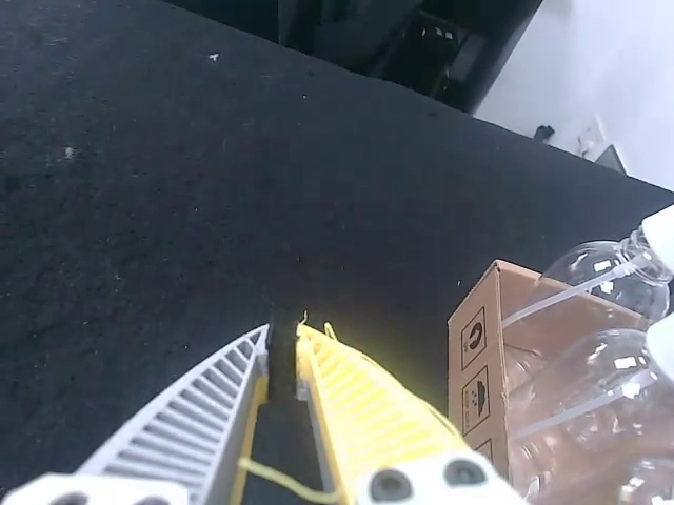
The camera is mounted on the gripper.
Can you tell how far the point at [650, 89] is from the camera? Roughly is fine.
roughly 138 cm
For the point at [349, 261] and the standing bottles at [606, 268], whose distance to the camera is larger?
the point at [349, 261]
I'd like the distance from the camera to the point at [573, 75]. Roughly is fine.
roughly 174 cm
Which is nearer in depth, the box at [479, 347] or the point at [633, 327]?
the point at [633, 327]
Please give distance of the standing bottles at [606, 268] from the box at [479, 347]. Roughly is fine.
roughly 6 cm
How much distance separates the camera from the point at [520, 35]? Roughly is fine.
roughly 181 cm
